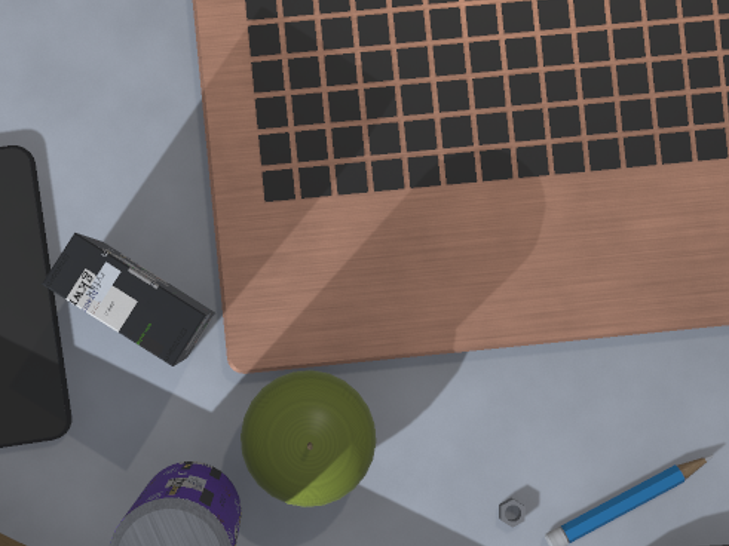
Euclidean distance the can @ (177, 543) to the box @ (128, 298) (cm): 11.4
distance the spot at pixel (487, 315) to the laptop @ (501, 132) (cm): 9.5
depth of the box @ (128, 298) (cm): 58.5
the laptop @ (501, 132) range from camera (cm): 67.9
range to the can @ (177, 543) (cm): 54.4
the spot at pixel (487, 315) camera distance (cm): 67.8
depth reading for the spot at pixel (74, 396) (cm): 67.5
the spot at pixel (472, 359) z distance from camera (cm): 68.9
